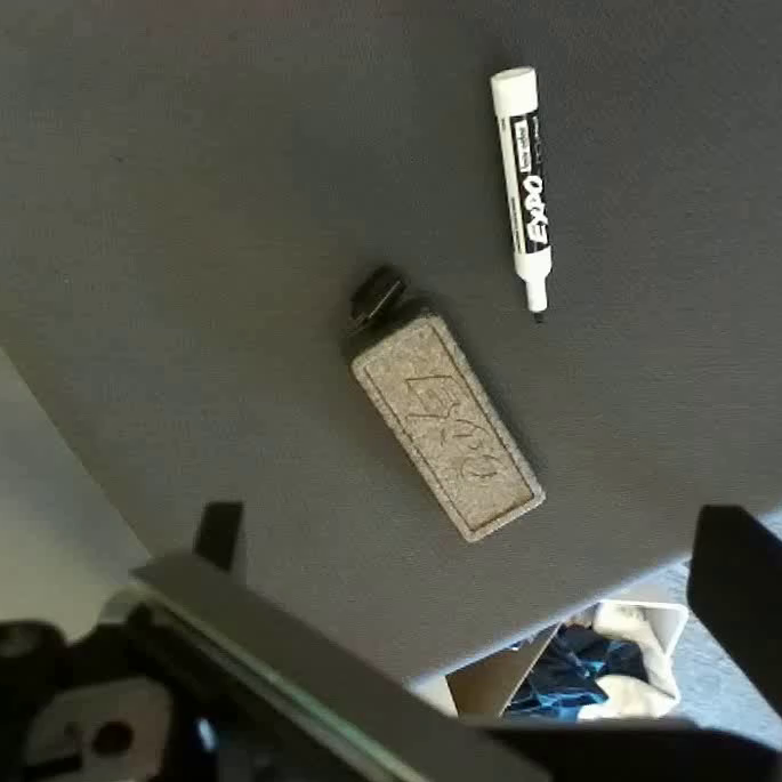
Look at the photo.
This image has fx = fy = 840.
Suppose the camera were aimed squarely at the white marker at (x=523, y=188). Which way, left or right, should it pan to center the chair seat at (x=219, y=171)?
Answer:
left
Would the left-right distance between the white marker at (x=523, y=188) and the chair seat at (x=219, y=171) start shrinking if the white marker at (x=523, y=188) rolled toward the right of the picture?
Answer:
no
